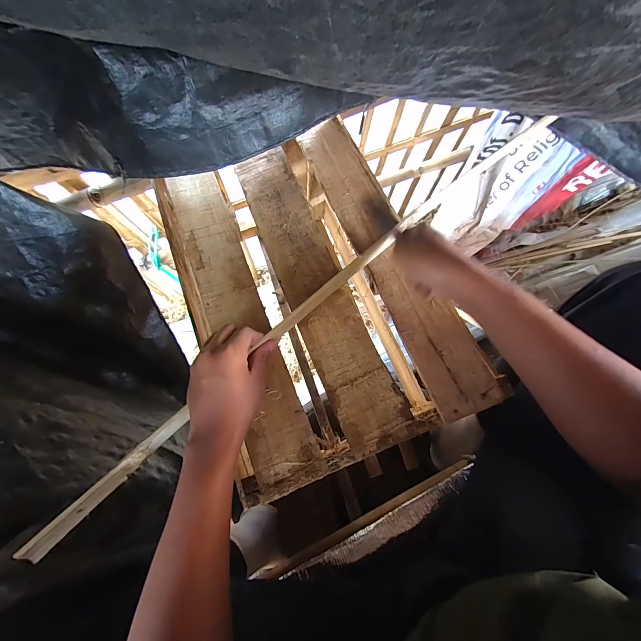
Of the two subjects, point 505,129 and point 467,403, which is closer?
point 467,403

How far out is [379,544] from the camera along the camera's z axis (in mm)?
495

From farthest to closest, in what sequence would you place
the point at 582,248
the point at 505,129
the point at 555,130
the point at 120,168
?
the point at 582,248, the point at 505,129, the point at 555,130, the point at 120,168

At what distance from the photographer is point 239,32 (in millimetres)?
249

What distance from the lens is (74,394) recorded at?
1.784ft

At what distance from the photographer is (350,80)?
1.068ft

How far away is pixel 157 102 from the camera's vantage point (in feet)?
1.350

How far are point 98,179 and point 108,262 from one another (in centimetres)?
16.9

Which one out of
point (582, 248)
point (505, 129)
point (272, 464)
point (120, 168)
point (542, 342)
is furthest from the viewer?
point (582, 248)

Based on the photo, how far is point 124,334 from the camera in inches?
25.97

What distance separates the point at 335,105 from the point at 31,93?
434 mm

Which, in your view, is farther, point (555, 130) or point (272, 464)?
point (555, 130)

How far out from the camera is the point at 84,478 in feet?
1.443

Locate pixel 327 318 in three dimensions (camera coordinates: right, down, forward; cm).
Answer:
(1.0, -0.2, 44.2)

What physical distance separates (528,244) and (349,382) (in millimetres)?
1103

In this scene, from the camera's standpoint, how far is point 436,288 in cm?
36.7

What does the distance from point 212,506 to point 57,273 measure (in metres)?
0.499

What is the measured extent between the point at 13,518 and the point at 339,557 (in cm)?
41.8

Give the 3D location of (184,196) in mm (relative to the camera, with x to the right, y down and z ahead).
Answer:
(-213, -194, 505)

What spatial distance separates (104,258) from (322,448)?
0.525 meters

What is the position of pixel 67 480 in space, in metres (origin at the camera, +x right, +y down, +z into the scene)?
(-0.329, 0.208, 0.420)

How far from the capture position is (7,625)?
0.878ft

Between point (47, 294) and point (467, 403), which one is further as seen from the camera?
point (47, 294)
